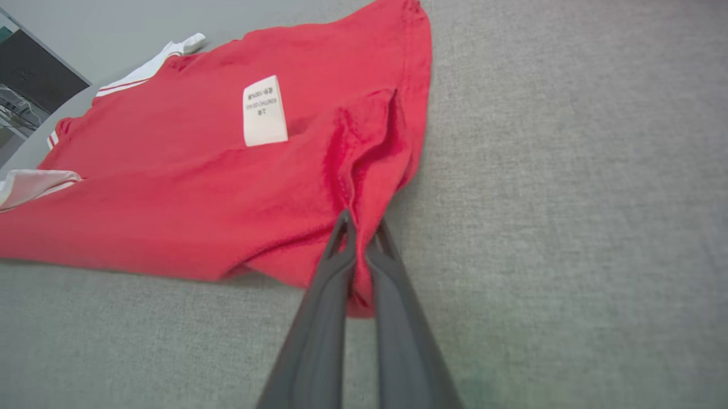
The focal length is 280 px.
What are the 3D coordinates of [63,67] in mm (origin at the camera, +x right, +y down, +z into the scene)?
(-980, -439, 856)

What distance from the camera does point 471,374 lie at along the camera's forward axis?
3.72 inches

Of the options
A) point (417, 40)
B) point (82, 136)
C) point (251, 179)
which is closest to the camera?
point (251, 179)

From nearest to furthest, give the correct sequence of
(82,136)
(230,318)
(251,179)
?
(230,318)
(251,179)
(82,136)

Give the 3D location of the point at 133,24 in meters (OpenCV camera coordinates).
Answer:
(-0.615, -0.477, 0.716)

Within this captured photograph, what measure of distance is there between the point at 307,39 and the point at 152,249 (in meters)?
0.181

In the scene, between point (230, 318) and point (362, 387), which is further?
point (230, 318)

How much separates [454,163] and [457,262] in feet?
0.156

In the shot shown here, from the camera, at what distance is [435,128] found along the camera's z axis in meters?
0.145

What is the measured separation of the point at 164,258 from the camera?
150mm

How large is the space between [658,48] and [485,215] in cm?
12.8

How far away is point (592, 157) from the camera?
0.115 m

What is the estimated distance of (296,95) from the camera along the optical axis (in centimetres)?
19.1

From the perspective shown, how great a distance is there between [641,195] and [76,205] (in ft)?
1.032

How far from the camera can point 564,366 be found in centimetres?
8.8

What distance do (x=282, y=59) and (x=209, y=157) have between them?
103 millimetres

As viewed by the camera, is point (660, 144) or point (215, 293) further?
point (215, 293)

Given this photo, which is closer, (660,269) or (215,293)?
(660,269)

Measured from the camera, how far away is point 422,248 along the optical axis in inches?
4.66

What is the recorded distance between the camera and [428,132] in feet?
0.476

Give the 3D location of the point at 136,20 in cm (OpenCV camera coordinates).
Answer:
(-59.7, -47.9, 70.4)

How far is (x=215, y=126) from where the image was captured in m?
0.205

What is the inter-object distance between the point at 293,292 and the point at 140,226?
107 mm
